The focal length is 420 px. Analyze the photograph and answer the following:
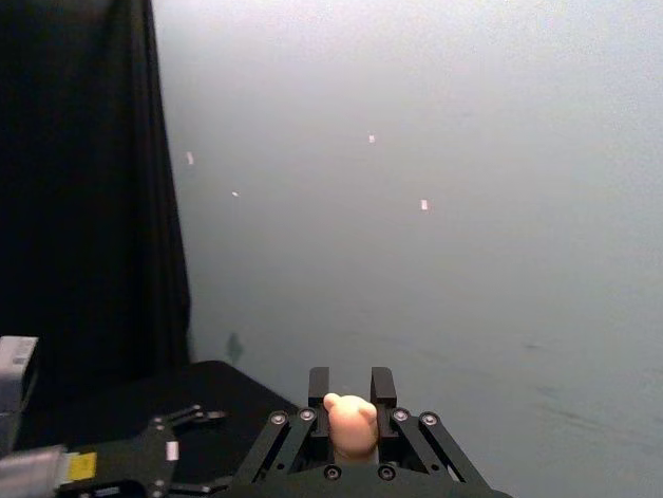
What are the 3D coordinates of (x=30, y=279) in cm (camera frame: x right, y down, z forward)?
(-61.9, 6.3, 84.6)

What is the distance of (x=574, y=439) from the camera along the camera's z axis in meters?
0.403

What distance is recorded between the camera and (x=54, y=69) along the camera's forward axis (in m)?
0.847

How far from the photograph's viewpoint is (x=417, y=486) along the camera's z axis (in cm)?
9.5

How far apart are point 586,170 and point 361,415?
33.5cm

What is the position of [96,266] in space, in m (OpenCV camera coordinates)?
(-0.529, 0.040, 0.930)

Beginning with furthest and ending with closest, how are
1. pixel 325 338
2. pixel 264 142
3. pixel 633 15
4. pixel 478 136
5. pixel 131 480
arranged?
pixel 264 142
pixel 325 338
pixel 478 136
pixel 131 480
pixel 633 15

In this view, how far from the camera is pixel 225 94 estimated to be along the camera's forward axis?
0.779m

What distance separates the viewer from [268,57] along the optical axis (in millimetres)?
671

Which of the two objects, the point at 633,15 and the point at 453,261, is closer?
the point at 633,15

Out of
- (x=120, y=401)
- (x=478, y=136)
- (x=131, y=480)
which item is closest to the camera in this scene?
(x=131, y=480)

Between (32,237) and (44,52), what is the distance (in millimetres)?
376

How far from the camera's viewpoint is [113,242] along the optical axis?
0.950m

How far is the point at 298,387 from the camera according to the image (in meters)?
0.736

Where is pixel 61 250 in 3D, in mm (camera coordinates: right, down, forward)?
(-577, 2, 881)

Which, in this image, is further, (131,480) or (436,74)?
(436,74)

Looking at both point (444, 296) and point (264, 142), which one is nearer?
point (444, 296)

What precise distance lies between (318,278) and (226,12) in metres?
0.507

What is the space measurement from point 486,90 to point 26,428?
87.8 centimetres

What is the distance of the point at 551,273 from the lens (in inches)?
15.64

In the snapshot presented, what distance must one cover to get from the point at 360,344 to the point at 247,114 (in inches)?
17.40

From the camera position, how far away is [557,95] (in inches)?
14.65

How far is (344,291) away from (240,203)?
0.304m
